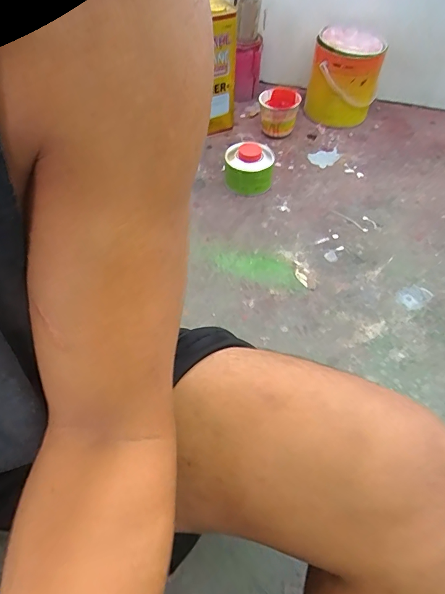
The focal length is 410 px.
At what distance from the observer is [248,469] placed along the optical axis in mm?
286

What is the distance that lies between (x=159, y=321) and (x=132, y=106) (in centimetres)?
10.8

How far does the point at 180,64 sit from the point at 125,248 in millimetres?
82

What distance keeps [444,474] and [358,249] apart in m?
0.540

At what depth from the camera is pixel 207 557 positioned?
44.5 cm

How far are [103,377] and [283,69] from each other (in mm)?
1170

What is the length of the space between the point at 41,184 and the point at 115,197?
30mm

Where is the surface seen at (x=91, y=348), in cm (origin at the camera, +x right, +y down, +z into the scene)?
(-6.5, 2.6, 20.3)

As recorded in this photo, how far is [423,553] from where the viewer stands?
0.244m

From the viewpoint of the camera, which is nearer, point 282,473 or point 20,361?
point 20,361

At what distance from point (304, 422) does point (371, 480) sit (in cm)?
5.3

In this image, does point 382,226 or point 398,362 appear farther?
point 382,226

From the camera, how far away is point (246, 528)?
0.955 ft

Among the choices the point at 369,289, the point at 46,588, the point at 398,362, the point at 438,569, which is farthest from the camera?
the point at 369,289

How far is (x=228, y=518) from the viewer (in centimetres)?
29.5

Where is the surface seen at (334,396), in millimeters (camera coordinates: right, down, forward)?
(78, 70, 284)

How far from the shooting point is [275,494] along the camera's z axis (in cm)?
27.6

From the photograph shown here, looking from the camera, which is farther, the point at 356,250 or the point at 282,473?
the point at 356,250

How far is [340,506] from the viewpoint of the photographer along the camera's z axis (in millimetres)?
254

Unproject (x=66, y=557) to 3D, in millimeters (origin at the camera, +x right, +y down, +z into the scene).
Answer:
(-79, 131, 205)

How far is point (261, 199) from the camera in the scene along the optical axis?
0.822 m

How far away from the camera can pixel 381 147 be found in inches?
37.07

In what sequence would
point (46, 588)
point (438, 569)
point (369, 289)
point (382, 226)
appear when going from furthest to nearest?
point (382, 226)
point (369, 289)
point (438, 569)
point (46, 588)
